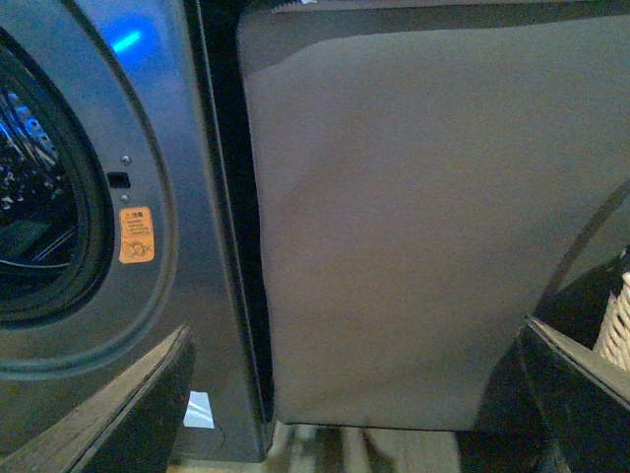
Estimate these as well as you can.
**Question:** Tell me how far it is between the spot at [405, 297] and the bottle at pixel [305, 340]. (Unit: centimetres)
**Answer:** This photo doesn't show any bottle.

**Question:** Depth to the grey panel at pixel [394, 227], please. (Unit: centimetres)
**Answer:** 38.2 cm

